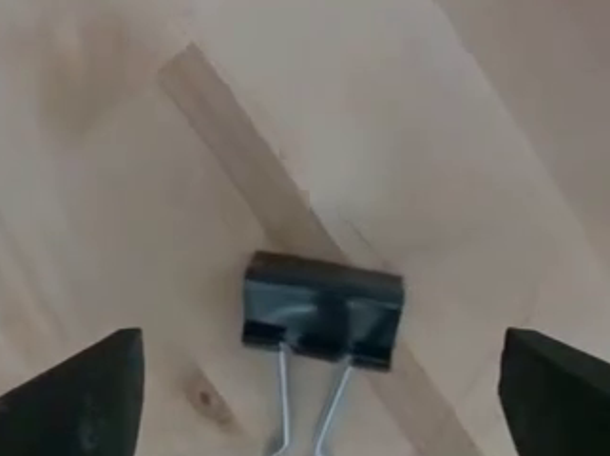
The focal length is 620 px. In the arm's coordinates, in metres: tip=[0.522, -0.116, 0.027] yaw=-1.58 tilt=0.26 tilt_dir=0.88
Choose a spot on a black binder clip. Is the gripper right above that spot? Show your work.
Black binder clip: at (324, 306)
Spot straight below the gripper: (345, 328)
Offset right in the image ~ -0.005 m
Offset up in the image ~ 0.004 m
Image right, in the arm's axes = (cos(yaw), sin(yaw)) = (cos(-1.58), sin(-1.58)) = (-0.009, -1.000)
Image up, in the arm's axes = (-sin(yaw), cos(yaw)) = (1.000, -0.009)
Move = offset right * image right + offset up * image up = -0.005 * (-0.009, -1.000) + 0.004 * (1.000, -0.009) = (0.004, 0.005) m
New position = tip + move = (0.522, -0.116) + (0.004, 0.005) = (0.526, -0.111) m
Distance to move = sqrt(0.004**2 + 0.005**2) = 0.006 m
Lined up (within 0.02 m)? 0.006 < 0.02, so yes
